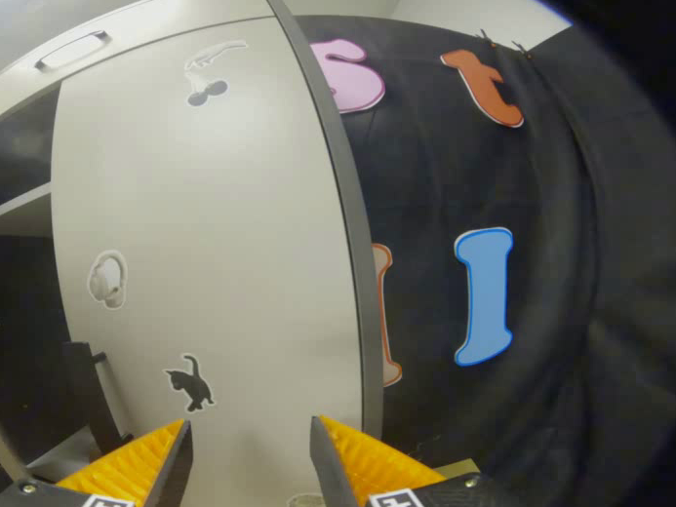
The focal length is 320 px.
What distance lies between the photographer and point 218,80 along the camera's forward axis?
208 millimetres

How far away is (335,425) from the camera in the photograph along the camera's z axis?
0.124 m

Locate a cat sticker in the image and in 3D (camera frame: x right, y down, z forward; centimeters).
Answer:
[189, 383], at (-10.7, 11.1, 19.5)

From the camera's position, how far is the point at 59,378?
0.354 metres

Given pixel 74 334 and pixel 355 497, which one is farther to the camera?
pixel 74 334

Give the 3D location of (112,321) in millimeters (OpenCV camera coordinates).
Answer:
(-173, 57, 190)

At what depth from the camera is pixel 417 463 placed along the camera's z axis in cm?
9.0

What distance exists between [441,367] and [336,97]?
1.947ft

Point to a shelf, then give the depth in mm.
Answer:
(12,216), 243 mm

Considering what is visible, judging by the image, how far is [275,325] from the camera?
7.99 inches

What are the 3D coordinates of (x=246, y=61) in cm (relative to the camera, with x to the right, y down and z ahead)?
(-6.0, -18.9, 21.2)

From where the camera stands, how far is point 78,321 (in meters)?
0.186

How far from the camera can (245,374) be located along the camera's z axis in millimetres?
200

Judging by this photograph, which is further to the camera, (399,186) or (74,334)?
(399,186)

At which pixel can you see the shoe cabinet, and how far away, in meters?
(12, 276), 0.296 meters

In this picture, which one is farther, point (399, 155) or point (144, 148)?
point (399, 155)

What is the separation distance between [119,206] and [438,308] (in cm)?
51.5

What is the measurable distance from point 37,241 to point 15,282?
0.375 ft

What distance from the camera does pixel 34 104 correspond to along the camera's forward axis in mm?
243

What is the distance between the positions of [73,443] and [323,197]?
22.92 inches
